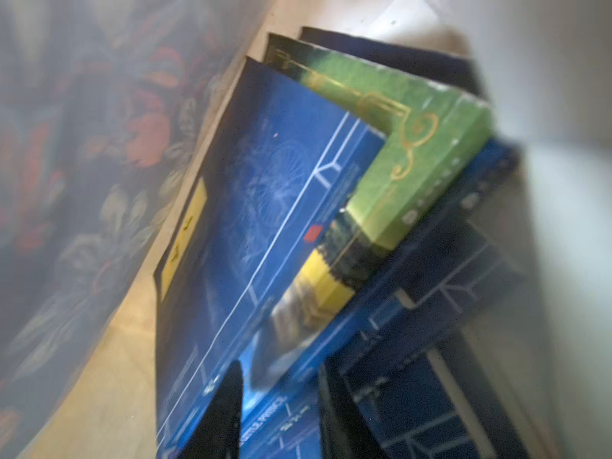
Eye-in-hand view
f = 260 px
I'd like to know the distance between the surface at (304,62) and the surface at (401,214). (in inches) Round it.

roughly 4 in

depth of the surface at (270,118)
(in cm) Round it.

About 12 cm.

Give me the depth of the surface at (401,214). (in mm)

Its depth is about 77 mm.

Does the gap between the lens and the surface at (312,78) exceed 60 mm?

Yes

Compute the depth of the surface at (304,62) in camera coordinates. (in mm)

It's roughly 124 mm from the lens.

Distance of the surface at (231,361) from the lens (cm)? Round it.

Roughly 10 cm.

